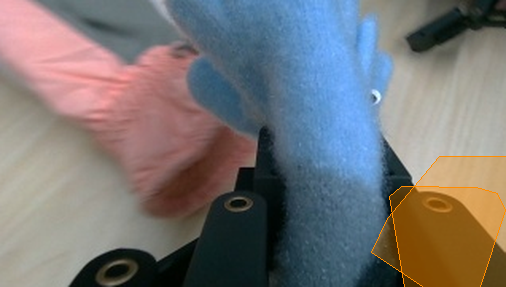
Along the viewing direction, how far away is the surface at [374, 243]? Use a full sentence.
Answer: From where the picture was taken, the surface at [374, 243] is about 2.8 in away.
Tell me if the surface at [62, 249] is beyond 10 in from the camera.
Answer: no
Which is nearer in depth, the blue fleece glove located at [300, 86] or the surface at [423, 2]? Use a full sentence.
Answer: Between the blue fleece glove located at [300, 86] and the surface at [423, 2], the one that comes first in depth is the blue fleece glove located at [300, 86].
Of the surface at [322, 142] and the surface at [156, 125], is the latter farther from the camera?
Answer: yes
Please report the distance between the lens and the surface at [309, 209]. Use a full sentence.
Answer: The surface at [309, 209] appears at a camera distance of 2.9 in.
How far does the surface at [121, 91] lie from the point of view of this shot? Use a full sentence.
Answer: The surface at [121, 91] lies at roughly 6.9 in from the camera.
